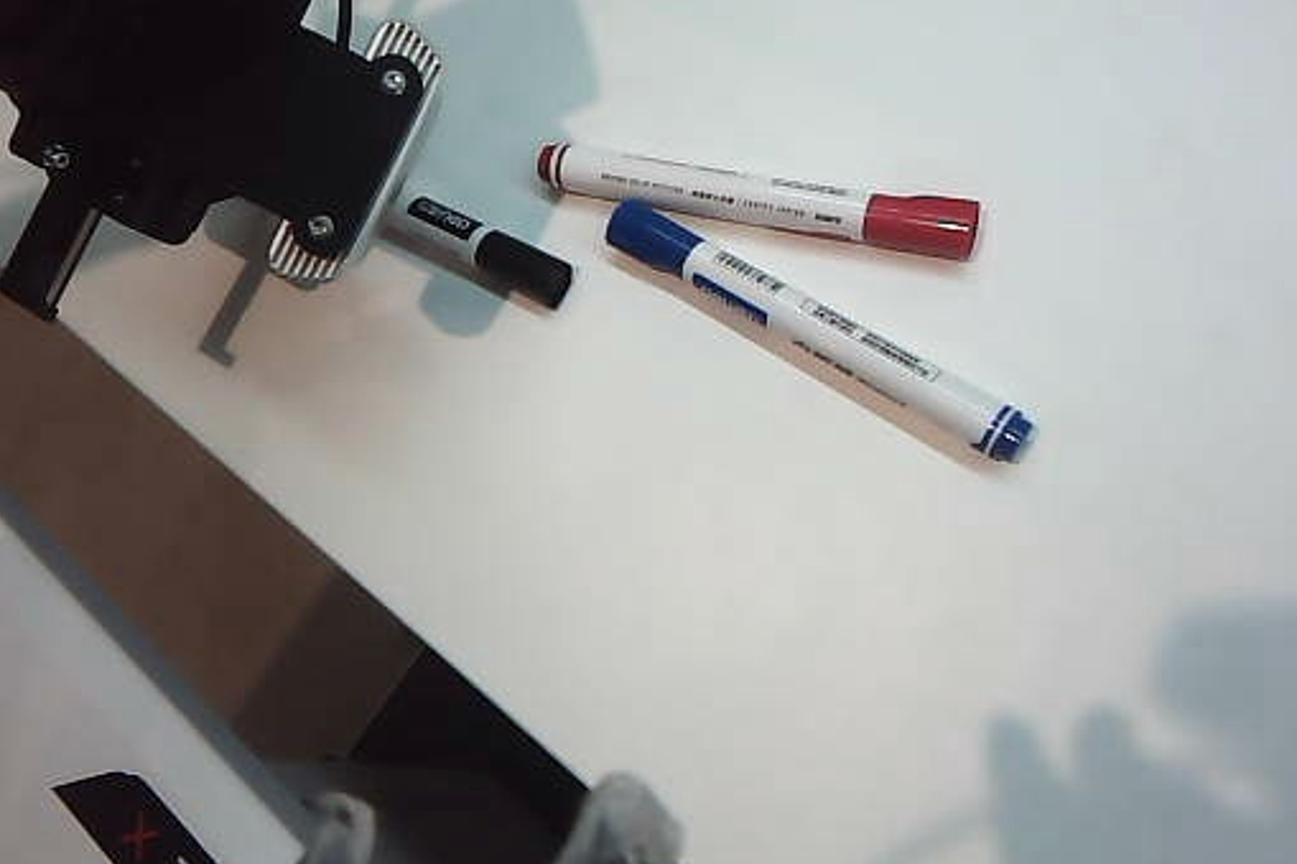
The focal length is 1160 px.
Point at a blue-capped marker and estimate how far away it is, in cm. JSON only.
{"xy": [640, 233], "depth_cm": 37.2}
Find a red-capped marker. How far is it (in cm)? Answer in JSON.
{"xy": [908, 223], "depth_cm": 34.1}
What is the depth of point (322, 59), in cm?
30.6
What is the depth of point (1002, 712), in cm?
31.4
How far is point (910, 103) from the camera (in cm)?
36.5
